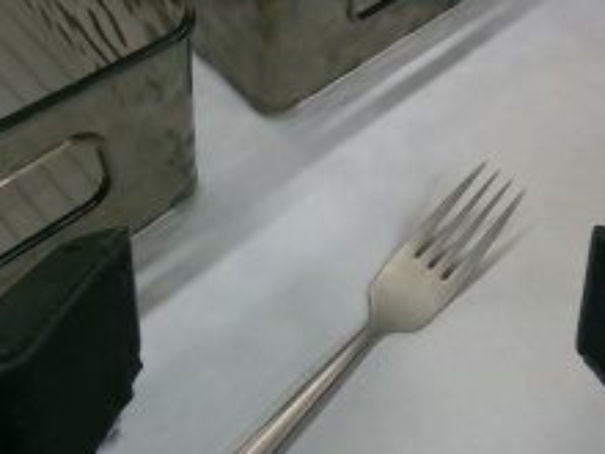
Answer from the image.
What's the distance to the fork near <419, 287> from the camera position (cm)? Looking through the camera, the fork near <419, 287> is about 20.0 centimetres away.
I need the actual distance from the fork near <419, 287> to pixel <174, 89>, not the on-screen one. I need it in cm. Pixel <174, 89> lies at a distance from the fork near <419, 287> of about 10.1 centimetres.
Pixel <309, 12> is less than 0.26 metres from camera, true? Yes
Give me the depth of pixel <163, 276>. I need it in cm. From where the picture was taken, pixel <163, 276> is about 19.5 centimetres away.
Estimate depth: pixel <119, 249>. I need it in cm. The depth of pixel <119, 249> is 9.0 centimetres.
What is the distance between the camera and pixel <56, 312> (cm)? The estimated depth of pixel <56, 312> from the camera is 7.1 centimetres.
